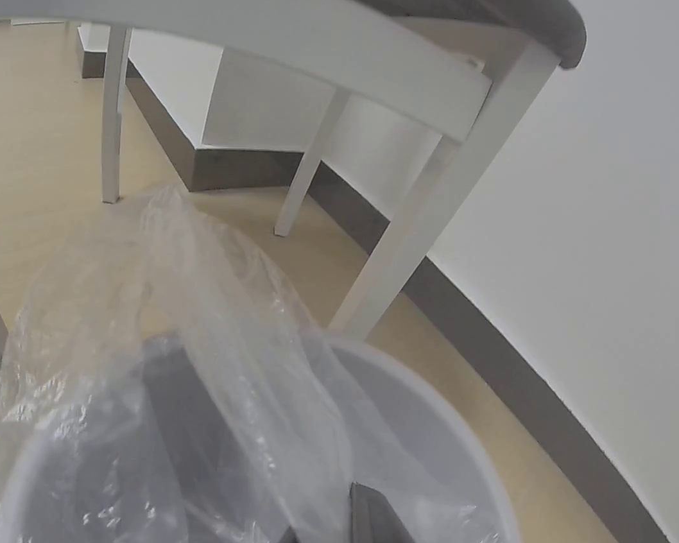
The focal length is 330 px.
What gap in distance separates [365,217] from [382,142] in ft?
0.520

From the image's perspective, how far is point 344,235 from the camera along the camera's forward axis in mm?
746

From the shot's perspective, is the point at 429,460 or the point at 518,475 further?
the point at 518,475

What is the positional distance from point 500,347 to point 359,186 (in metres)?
0.437

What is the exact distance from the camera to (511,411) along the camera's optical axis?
21.07 inches

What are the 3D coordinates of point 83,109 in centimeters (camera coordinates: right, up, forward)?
(-71.3, 48.0, 75.7)

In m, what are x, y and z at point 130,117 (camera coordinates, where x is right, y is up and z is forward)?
(-0.585, 0.451, 0.816)

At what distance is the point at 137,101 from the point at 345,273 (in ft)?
2.830

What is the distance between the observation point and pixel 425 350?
0.571 metres

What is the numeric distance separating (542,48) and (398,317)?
51.4 cm

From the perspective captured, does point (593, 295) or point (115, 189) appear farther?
point (115, 189)

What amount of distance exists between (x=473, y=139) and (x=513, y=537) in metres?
0.206

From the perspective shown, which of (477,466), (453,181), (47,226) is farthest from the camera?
(47,226)

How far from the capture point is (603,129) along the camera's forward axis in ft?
1.250

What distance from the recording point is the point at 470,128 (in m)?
0.169

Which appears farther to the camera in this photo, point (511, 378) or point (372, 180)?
point (372, 180)

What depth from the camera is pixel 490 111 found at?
0.162 meters

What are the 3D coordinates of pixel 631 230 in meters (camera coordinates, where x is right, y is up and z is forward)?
(0.411, 0.072, 0.377)

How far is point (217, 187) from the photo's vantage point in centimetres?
69.2

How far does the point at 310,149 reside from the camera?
0.548 m

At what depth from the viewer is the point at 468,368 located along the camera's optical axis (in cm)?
58.1

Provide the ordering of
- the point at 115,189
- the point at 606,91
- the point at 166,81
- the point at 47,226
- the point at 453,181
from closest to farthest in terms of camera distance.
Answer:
1. the point at 453,181
2. the point at 606,91
3. the point at 47,226
4. the point at 115,189
5. the point at 166,81

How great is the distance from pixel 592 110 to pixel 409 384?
490mm
